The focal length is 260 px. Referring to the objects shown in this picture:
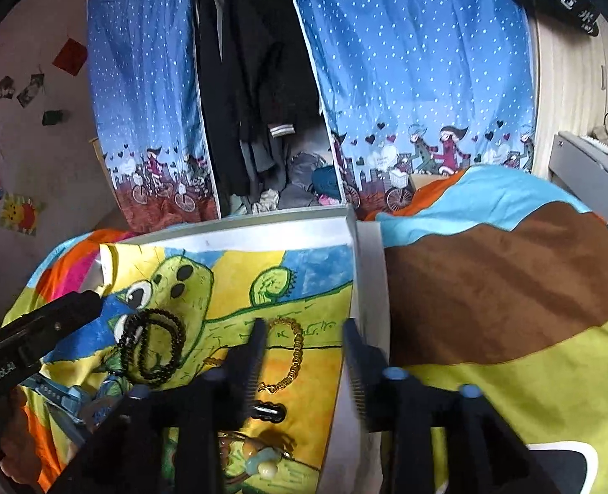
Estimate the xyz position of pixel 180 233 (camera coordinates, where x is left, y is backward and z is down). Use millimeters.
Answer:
(136, -262, -16)

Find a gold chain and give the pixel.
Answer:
(296, 354)

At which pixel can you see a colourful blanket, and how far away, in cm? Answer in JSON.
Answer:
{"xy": [518, 295], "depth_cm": 16.2}

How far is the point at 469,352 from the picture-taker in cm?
14.8

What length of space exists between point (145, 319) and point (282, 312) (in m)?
0.156

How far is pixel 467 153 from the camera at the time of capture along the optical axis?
553 mm

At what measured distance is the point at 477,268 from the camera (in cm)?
20.2

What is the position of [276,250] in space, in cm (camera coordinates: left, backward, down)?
(2.5, -23.7, 0.3)

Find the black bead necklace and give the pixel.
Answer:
(154, 350)

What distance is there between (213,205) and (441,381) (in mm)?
984

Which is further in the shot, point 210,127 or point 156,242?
point 210,127

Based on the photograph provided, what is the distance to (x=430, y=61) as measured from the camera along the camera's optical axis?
0.478m

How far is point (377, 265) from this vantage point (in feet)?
0.642

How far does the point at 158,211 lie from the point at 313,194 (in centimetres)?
71.1

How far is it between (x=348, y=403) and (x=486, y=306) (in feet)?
0.450

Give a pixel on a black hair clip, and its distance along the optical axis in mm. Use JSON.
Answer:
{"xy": [269, 412], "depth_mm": 143}

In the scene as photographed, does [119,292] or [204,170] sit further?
[204,170]

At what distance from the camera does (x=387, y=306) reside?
17.2cm

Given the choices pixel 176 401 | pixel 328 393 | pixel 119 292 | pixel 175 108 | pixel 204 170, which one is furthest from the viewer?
pixel 204 170

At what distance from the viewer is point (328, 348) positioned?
16.7 cm

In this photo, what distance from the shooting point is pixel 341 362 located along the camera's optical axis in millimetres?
158
